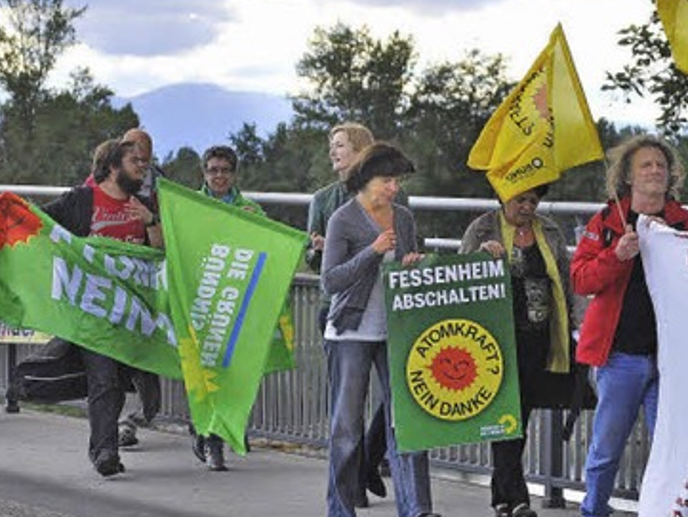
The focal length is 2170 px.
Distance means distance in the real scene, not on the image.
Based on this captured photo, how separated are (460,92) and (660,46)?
60.3 m

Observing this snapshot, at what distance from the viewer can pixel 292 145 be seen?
231 ft

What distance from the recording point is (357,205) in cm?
989

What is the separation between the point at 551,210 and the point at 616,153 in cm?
122

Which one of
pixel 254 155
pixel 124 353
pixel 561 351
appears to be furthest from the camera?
pixel 254 155

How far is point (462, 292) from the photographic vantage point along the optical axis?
9637 mm

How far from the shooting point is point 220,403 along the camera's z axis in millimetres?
11056

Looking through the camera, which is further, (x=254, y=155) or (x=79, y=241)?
(x=254, y=155)

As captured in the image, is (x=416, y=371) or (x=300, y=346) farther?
(x=300, y=346)

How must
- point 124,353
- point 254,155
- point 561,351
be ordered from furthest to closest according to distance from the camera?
point 254,155, point 124,353, point 561,351

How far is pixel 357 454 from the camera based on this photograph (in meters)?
9.90

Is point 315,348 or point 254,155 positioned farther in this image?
point 254,155

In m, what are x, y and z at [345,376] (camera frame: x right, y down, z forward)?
(0.01, 0.54, 9.90)

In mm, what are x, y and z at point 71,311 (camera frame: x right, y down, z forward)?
(-1477, 289, 11858)

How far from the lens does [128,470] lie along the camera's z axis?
467 inches

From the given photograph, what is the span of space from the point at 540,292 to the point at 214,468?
2.85m

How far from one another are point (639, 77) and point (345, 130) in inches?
321

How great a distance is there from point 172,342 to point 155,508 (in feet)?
4.70

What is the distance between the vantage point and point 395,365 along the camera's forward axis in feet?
31.8

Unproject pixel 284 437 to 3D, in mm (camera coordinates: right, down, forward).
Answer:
(-337, 1023, 12446)

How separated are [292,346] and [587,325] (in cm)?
342

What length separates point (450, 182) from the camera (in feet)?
215

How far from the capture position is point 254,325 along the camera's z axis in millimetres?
10962
